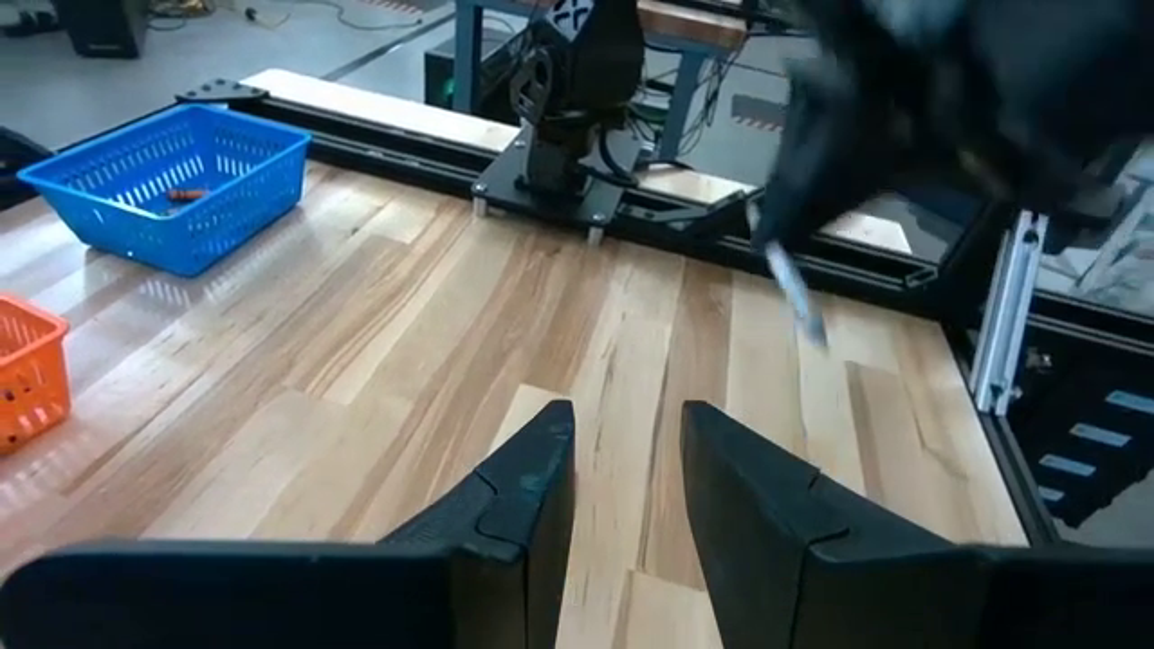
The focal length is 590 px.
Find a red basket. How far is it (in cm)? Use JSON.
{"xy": [33, 375], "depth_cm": 27.7}
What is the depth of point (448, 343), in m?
0.39
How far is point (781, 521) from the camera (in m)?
0.06
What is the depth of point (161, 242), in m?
0.38
